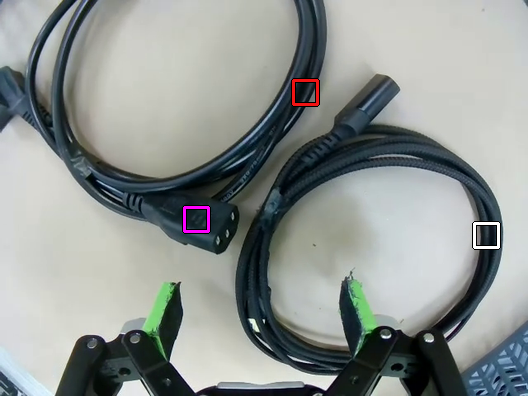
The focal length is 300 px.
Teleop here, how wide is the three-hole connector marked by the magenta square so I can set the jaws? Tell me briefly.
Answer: The width of the three-hole connector marked by the magenta square is 2.1 centimetres.
